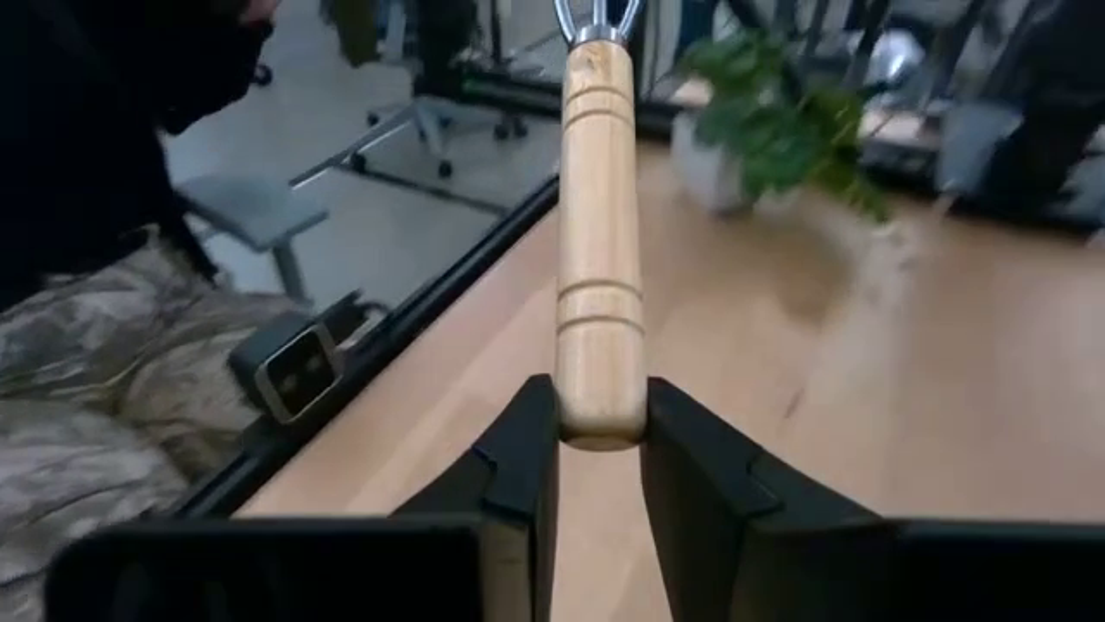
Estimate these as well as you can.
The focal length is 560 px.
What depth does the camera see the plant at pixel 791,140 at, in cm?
38.0

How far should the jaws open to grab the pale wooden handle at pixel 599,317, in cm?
1.5

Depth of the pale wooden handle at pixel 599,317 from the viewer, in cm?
10.0

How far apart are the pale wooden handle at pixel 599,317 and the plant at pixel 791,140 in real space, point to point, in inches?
13.4

